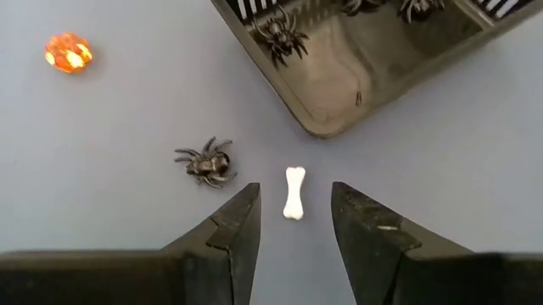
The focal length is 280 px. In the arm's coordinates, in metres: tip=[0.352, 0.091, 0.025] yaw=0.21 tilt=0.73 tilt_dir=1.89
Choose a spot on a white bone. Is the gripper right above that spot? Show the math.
White bone: pixel (293, 211)
Going straight down, the gripper lands at: (297, 210)
Error right in the image ≈ -0.002 m
Error up in the image ≈ -0.001 m
Image right, in the arm's axes = (cos(yaw), sin(yaw)) = (cos(0.21), sin(0.21)) = (0.978, 0.208)
Image up, in the arm's axes = (-sin(yaw), cos(yaw)) = (-0.208, 0.978)
Move = error right × image right + error up × image up = -0.002 × (0.978, 0.208) + (-0.001) × (-0.208, 0.978) = (-0.002, -0.001) m
Goal = tip + move = (0.352, 0.091) + (-0.002, -0.001) = (0.350, 0.090) m
Length of the move = √((-0.002)² + (-0.001)²) = 0.002 m
Lined up (within 0.02 m)? 0.002 < 0.02, so yes
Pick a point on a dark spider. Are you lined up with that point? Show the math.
Dark spider: pixel (208, 166)
Going straight down, the gripper lands at: (297, 210)
Error right in the image ≈ -0.045 m
Error up in the image ≈ 0.023 m
Image right, in the arm's axes = (cos(yaw), sin(yaw)) = (cos(0.21), sin(0.21)) = (0.978, 0.208)
Image up, in the arm's axes = (-sin(yaw), cos(yaw)) = (-0.208, 0.978)
Move = error right × image right + error up × image up = -0.045 × (0.978, 0.208) + 0.023 × (-0.208, 0.978) = (-0.049, 0.013) m
Goal = tip + move = (0.352, 0.091) + (-0.049, 0.013) = (0.303, 0.104) m
Length of the move = √((-0.049)² + 0.013²) = 0.051 m
Lined up (within 0.02 m)? 0.051 ≥ 0.02, so no
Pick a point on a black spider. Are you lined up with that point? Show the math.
Black spider: pixel (413, 13)
Going straight down, the gripper lands at: (297, 210)
Error right in the image ≈ 0.074 m
Error up in the image ≈ 0.116 m
Image right, in the arm's axes = (cos(yaw), sin(yaw)) = (cos(0.21), sin(0.21)) = (0.978, 0.208)
Image up, in the arm's axes = (-sin(yaw), cos(yaw)) = (-0.208, 0.978)
Move = error right × image right + error up × image up = 0.074 × (0.978, 0.208) + 0.116 × (-0.208, 0.978) = (0.048, 0.129) m
Goal = tip + move = (0.352, 0.091) + (0.048, 0.129) = (0.400, 0.220) m
Length of the move = √(0.048² + 0.129²) = 0.138 m
Lined up (within 0.02 m)? 0.138 ≥ 0.02, so no
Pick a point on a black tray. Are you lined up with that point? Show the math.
Black tray: pixel (376, 54)
Going straight down, the gripper lands at: (297, 210)
Error right in the image ≈ 0.048 m
Error up in the image ≈ 0.088 m
Image right, in the arm's axes = (cos(yaw), sin(yaw)) = (cos(0.21), sin(0.21)) = (0.978, 0.208)
Image up, in the arm's axes = (-sin(yaw), cos(yaw)) = (-0.208, 0.978)
Move = error right × image right + error up × image up = 0.048 × (0.978, 0.208) + 0.088 × (-0.208, 0.978) = (0.029, 0.096) m
Goal = tip + move = (0.352, 0.091) + (0.029, 0.096) = (0.381, 0.187) m
Length of the move = √(0.029² + 0.096²) = 0.100 m
Lined up (within 0.02 m)? 0.100 ≥ 0.02, so no
